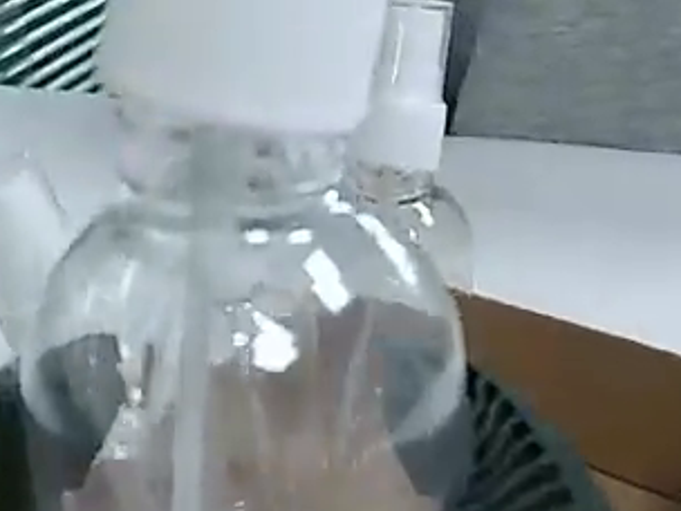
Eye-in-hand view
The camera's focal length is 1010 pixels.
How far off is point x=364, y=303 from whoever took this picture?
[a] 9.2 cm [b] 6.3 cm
a
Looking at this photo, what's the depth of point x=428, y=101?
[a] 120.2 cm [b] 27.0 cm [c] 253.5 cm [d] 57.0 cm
b
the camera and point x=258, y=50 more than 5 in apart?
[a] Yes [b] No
b
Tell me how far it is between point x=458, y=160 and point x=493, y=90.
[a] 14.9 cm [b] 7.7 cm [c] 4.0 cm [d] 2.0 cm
b
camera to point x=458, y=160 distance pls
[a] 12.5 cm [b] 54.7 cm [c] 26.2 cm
b
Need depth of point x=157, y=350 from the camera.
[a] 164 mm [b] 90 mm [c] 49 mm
b
